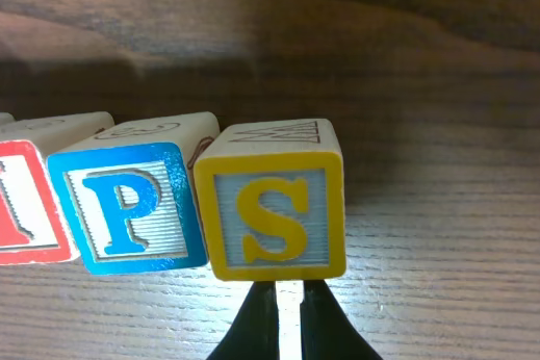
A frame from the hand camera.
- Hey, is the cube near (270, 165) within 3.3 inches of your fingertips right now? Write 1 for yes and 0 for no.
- 1
